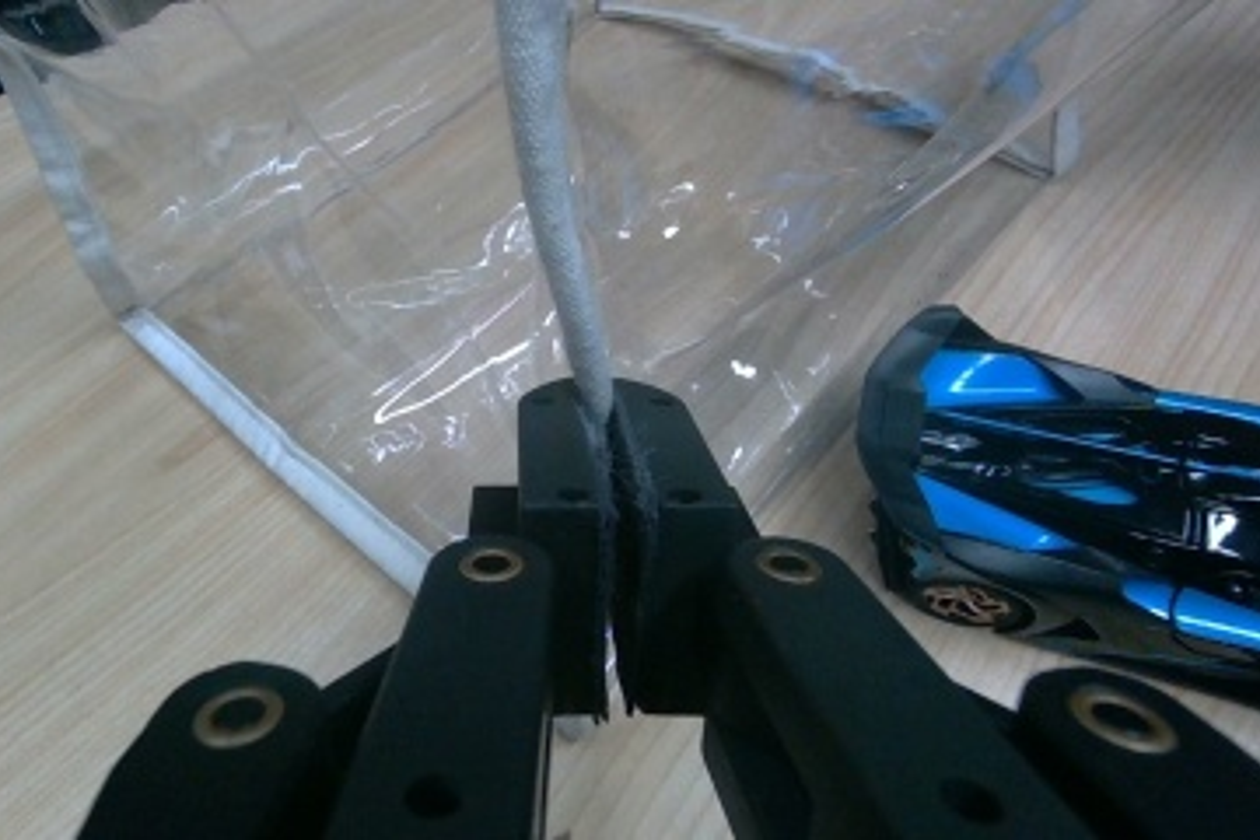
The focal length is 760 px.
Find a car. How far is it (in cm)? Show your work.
Location: (1069, 481)
Opposite edges: (1037, 641), (1109, 371)
Apparent size = √((1109 - 1037)² + (641 - 371)²) = 279 px
Physical size ≈ 6.5 cm
Depth = focal length · physical size / apparent size = 760 · 6.5 / 279 = 17.7 cm
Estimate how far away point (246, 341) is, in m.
0.248
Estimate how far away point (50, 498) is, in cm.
22.0
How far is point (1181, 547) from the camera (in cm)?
15.2
